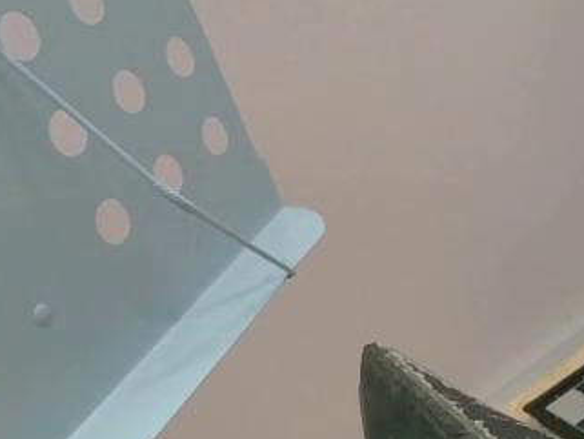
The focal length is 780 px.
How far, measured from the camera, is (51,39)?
1.024 ft

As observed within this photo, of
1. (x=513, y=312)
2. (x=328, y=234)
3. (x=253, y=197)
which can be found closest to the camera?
(x=253, y=197)

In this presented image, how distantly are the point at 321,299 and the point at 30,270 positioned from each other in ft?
1.566

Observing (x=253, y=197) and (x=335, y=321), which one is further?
(x=335, y=321)

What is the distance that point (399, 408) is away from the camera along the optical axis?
12.6cm

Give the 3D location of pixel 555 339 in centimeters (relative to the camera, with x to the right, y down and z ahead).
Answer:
(28.3, 13.2, 90.0)

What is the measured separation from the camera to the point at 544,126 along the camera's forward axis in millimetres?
839

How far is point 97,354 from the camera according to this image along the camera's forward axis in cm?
31.3

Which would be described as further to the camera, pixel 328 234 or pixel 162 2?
pixel 328 234

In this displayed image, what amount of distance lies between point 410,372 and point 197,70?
28.7cm

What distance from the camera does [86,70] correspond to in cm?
32.6

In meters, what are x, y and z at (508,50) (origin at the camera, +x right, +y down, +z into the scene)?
(0.205, -0.163, 0.795)

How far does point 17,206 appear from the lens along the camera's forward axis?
0.947ft

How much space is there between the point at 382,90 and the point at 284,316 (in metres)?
0.225

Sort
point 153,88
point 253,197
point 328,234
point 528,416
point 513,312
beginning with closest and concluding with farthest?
1. point 153,88
2. point 253,197
3. point 328,234
4. point 528,416
5. point 513,312

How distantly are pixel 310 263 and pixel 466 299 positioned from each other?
19.5 cm

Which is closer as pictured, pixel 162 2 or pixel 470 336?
pixel 162 2

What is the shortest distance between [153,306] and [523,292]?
2.006 ft

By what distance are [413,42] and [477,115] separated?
0.346ft

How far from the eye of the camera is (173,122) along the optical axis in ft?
1.206

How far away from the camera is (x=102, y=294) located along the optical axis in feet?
1.047

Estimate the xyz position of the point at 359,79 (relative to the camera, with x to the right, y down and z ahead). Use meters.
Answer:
(0.057, -0.125, 0.720)

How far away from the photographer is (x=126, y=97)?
0.345 meters
